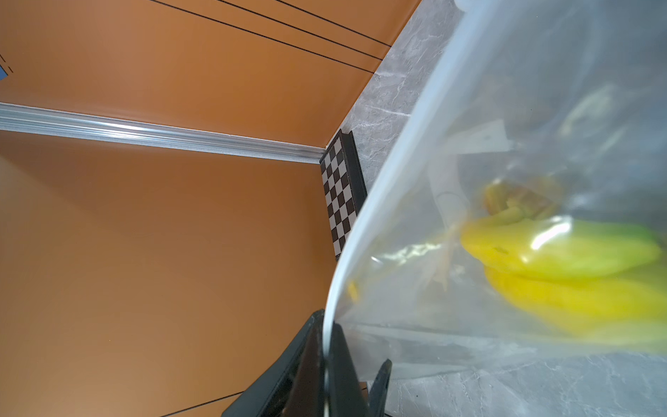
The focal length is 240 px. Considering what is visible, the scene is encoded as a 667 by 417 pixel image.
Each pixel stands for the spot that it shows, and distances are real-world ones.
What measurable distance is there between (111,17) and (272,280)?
0.617m

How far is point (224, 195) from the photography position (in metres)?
0.693

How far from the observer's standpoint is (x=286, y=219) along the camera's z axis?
75.3 centimetres

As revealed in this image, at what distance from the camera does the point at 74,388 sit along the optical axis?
436mm

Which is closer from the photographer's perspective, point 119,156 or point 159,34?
point 159,34

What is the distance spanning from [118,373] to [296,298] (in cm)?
38.9

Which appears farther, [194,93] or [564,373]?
[194,93]

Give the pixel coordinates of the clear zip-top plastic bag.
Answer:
[510,141]

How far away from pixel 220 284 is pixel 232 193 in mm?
246

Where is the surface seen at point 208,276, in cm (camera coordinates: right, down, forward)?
(-32.0, 16.2, 60.0)

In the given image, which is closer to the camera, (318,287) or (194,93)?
(194,93)

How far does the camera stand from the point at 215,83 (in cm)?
56.9

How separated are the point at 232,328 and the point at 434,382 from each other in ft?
1.485

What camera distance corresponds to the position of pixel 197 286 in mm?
582

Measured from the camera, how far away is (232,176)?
2.378ft

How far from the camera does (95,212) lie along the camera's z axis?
0.544 metres

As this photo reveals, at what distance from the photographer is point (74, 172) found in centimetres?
55.2

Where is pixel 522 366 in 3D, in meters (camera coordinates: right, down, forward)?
(0.239, 0.186, 0.311)
